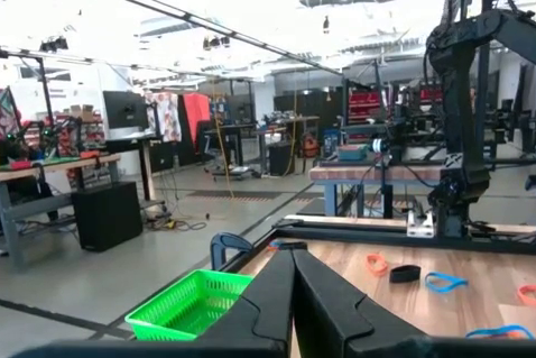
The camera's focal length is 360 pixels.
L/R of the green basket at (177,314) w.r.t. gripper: left
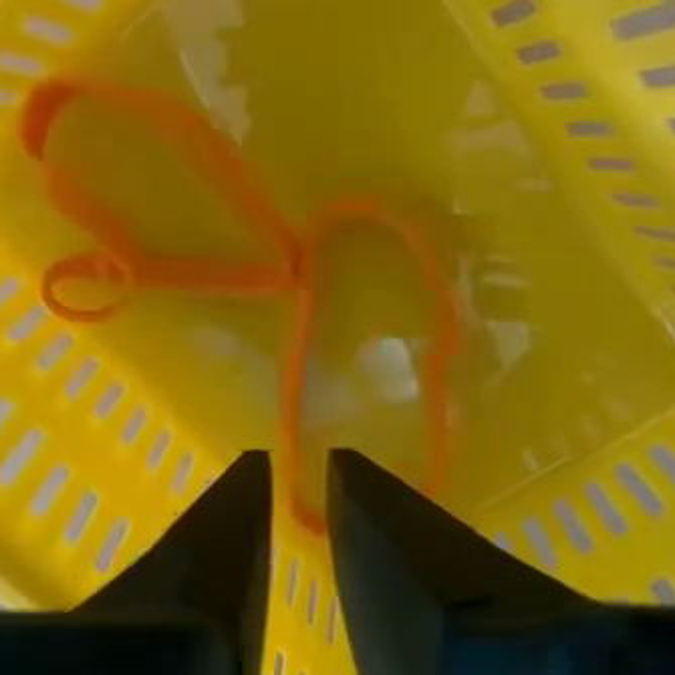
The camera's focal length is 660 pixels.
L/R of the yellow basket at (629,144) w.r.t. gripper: right
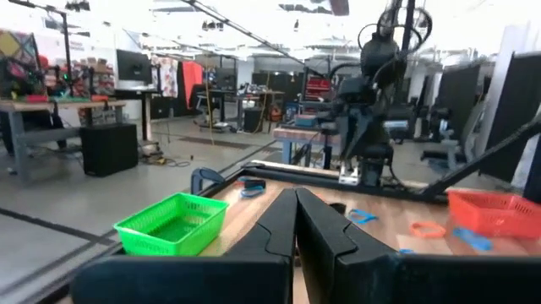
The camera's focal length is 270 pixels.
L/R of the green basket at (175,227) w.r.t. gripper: left
